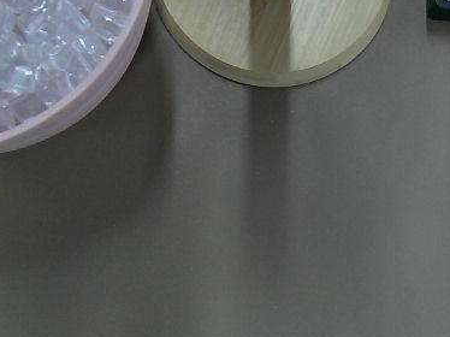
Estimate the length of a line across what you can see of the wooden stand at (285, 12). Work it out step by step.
Real size ≈ 13.7 cm
Endpoints: (160, 12), (385, 12)
Size in pixels = 385 − 160 = 225 px
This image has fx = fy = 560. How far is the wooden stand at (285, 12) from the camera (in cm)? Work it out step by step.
Distance = focal length × real size ÷ size in pixels = 560 × 13.7 ÷ 225 = 34.1 cm
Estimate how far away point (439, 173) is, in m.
0.343
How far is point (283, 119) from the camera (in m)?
0.341
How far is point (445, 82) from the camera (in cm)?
34.8
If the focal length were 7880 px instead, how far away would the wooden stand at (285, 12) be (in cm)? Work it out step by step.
Distance = focal length × real size ÷ size in pixels = 7880 × 13.7 ÷ 225 = 479.8 cm
